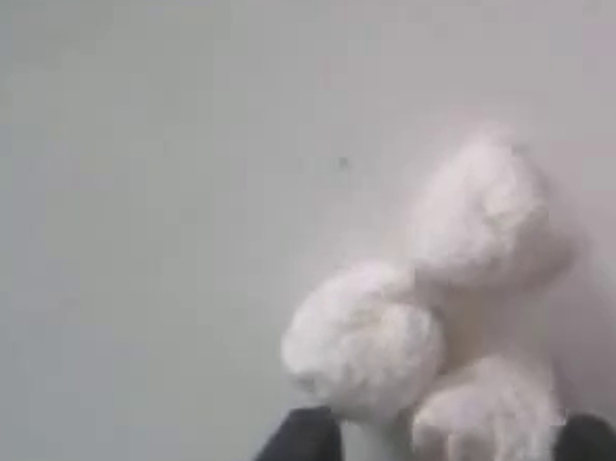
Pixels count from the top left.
Given 30 centimetres, is pixel x=22, y=168 nearer the camera than that? Return a boolean.
true
What distance is pixel x=371, y=271 from the camera at?
12.9 centimetres
Say how far pixel x=53, y=302 is from pixel x=371, y=271.
4.1 centimetres
I need to know if pixel x=355, y=57 is closer than 30 centimetres to the camera. Return a boolean.
true
Measure the straight-line distance from pixel x=506, y=11 to pixel x=399, y=204.
2.7 centimetres
What is the distance between the camera and pixel x=53, y=302?
13.8 centimetres
